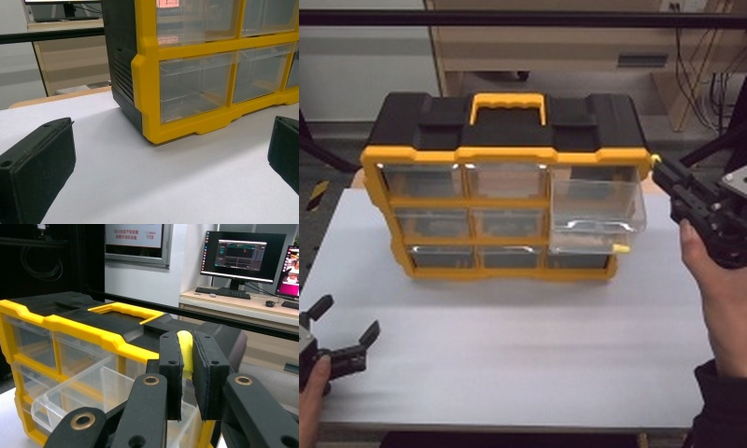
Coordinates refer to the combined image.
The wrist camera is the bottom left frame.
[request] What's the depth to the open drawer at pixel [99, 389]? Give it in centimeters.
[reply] 23.6 centimeters.
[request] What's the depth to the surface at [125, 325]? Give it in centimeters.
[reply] 28.1 centimeters.
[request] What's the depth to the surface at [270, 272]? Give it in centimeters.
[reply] 144.7 centimeters.
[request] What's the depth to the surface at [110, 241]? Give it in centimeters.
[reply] 162.5 centimeters.
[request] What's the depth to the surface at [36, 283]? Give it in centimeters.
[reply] 140.1 centimeters.
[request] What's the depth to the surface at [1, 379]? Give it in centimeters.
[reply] 133.0 centimeters.
